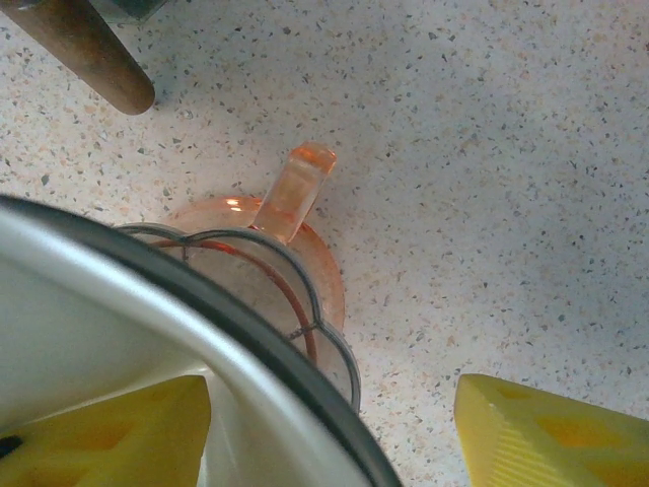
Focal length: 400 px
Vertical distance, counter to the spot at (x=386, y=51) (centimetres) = 0.0
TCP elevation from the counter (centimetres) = 11.1
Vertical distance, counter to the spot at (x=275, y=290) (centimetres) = 9.0
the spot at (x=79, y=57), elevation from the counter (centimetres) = 6.6
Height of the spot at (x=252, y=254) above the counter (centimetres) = 8.9
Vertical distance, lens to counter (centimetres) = 20.0
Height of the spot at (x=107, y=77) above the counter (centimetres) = 5.0
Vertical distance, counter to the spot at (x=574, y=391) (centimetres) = 0.0
